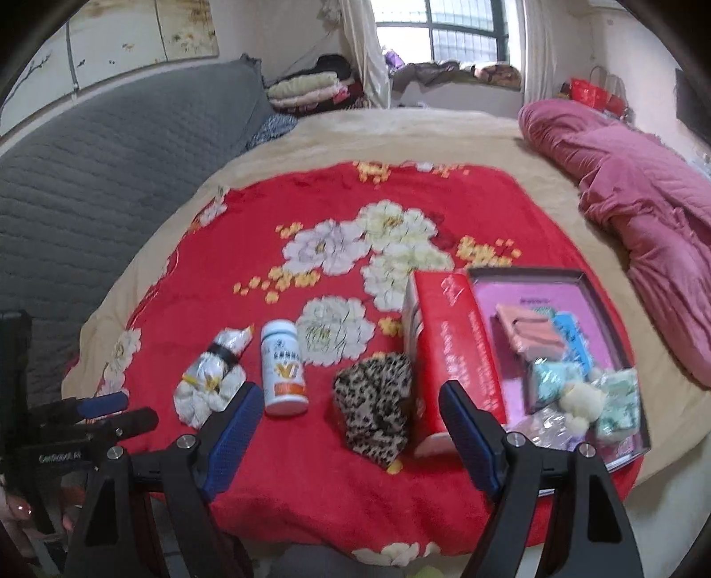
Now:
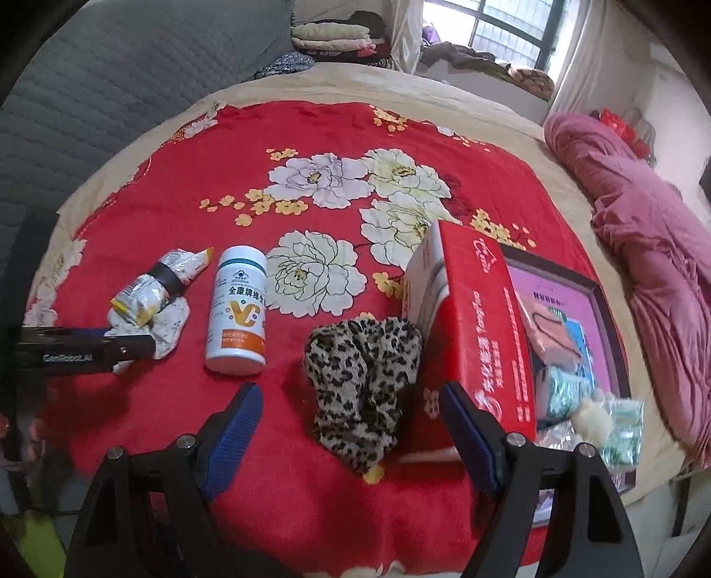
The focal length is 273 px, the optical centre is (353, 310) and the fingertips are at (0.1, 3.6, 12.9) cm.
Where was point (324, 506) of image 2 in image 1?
[362, 495]
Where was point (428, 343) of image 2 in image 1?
[414, 366]
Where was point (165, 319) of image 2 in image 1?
[227, 383]
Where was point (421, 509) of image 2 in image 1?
[436, 491]
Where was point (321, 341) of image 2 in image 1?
[342, 379]
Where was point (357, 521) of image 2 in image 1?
[387, 504]
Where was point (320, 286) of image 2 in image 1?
[340, 340]
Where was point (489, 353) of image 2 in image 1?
[457, 366]
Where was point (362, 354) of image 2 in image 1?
[370, 383]
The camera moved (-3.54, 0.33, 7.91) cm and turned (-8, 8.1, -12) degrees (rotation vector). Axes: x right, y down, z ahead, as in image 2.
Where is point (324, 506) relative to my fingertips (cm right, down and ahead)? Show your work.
In image 1: (362, 495)
Lens distortion: large, but it mostly cancels out here
With the camera's turn undone = (362, 495) rotated by (8, -8.1, 12) degrees = (292, 440)
Shift in y = 440 - 506 = -66 px
Pixels from centre = 440 - 310 = 130 px
Depth = (focal length × move down - pixels from centre × move ahead) / shift = (273 × 0.33 - 130 × 7.91) / (-66) = (90.09 - 1028.3) / (-66) = -938.21 / (-66) = 14.2 cm
Right of the camera ≈ -1.8 cm
Down from the camera ≈ 12.5 cm
Offset = (right, down, depth) - fingertips = (-1.8, 12.5, 14.2) - (0.1, 3.6, 12.9) = (-1.9, 8.9, 1.3) cm
Is that point where the fingertips would close? no
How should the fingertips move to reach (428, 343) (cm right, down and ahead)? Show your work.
In image 1: (414, 366)
Lens distortion: small
With the camera's turn undone = (414, 366) rotated by (8, -8.1, 12) degrees = (365, 334)
Shift in x = 365 - 428 = -63 px
Pixels from centre = 365 - 353 = 12 px
Depth = (focal length × move right - pixels from centre × move ahead) / shift = (273 × (-3.54) - 12 × 7.91) / (-63) = (-966.42 - 94.92) / (-63) = -1061.34 / (-63) = 16.8 cm
Right of the camera ≈ 4.8 cm
Down from the camera ≈ 2.0 cm
Offset = (right, down, depth) - fingertips = (4.8, 2.0, 16.8) - (0.1, 3.6, 12.9) = (4.7, -1.6, 3.9) cm
Is that point where the fingertips would close? no
